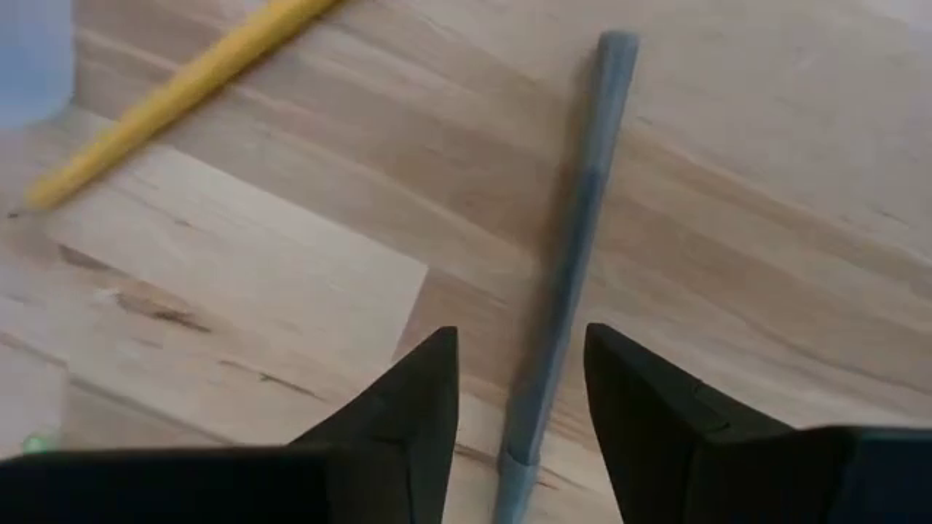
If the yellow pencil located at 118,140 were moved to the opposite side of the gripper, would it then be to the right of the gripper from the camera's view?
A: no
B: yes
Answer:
B
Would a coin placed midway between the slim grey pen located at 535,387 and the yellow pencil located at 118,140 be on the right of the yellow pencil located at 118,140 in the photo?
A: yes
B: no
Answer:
A
